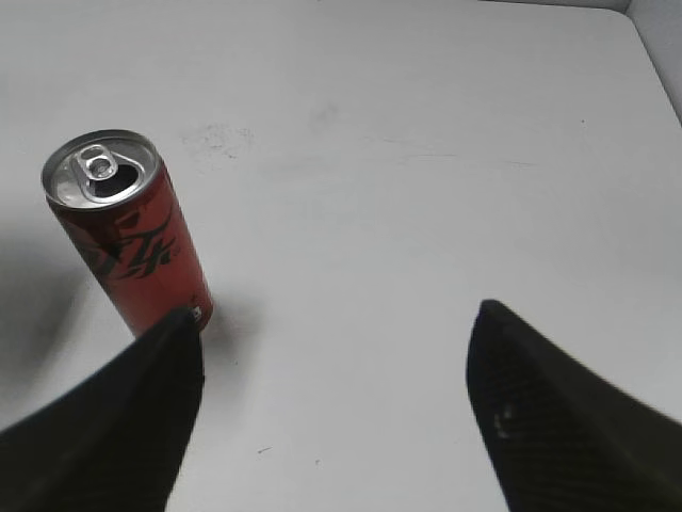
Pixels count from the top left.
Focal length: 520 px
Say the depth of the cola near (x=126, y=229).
Approximately 237mm
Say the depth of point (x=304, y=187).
Approximately 419mm
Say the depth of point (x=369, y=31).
Approximately 563mm
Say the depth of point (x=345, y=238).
Approximately 387mm
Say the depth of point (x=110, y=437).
Approximately 73mm
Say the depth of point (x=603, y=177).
Approximately 428mm
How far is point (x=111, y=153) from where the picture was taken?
Approximately 246mm
